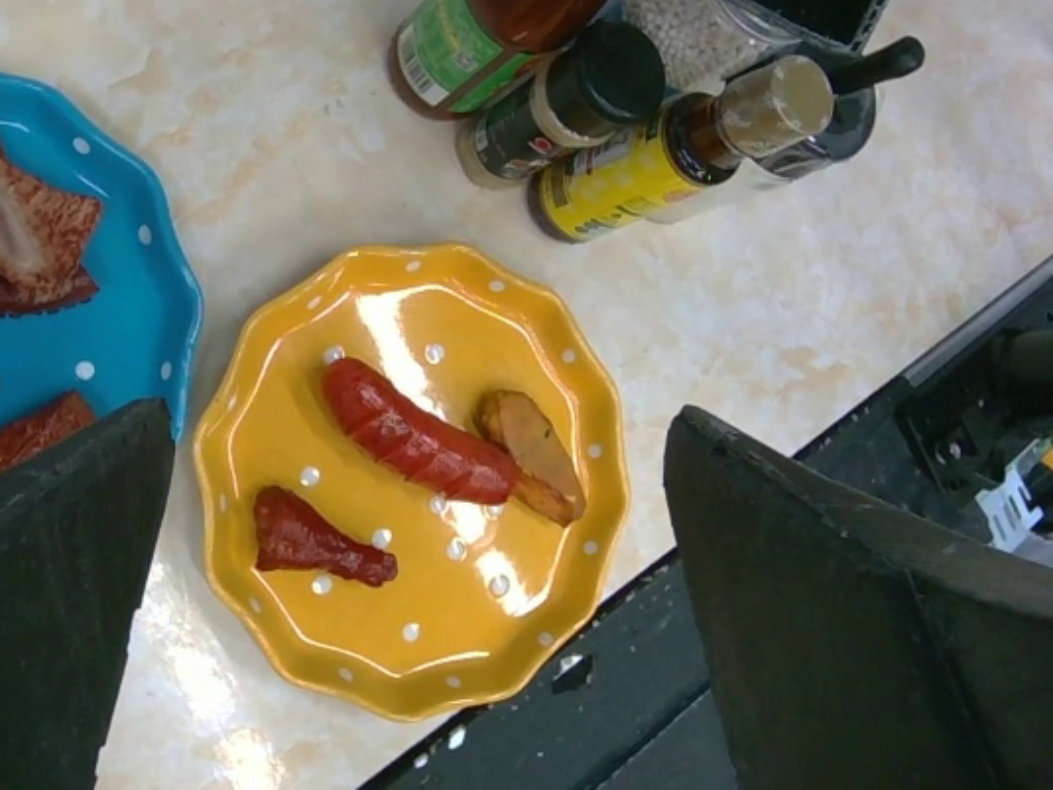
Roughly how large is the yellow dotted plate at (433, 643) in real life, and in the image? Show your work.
Real size ≈ 19.2 cm
Edge pixels: (388, 249), (437, 712)
Size in pixels = √((437 - 388)² + (712 - 249)²) = 466 px
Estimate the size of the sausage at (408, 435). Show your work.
Real size ≈ 9.1 cm
Edge pixels: (323, 382), (506, 497)
Size in pixels = √((506 - 323)² + (497 - 382)²) = 216 px
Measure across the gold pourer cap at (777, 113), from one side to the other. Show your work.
Real size ≈ 2.8 cm
Edge pixels: (758, 68), (791, 143)
Size in pixels = √((791 - 758)² + (143 - 68)²) = 82 px
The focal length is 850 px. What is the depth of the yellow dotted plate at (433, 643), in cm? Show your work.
Distance = focal length · real size / size in pixels = 850 · 19.2 / 466 = 35.0 cm
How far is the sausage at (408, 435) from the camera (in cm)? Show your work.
Distance = focal length · real size / size in pixels = 850 · 9.1 / 216 = 35.8 cm
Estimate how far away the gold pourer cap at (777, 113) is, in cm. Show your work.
Distance = focal length · real size / size in pixels = 850 · 2.8 / 82 = 29.0 cm
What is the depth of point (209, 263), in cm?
35.6
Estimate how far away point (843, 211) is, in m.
0.50
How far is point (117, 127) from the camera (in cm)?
34.8
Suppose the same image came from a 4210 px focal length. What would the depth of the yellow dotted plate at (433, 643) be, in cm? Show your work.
Distance = focal length · real size / size in pixels = 4210 · 19.2 / 466 = 173.5 cm
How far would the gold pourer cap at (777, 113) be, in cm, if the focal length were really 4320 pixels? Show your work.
Distance = focal length · real size / size in pixels = 4320 · 2.8 / 82 = 147.5 cm
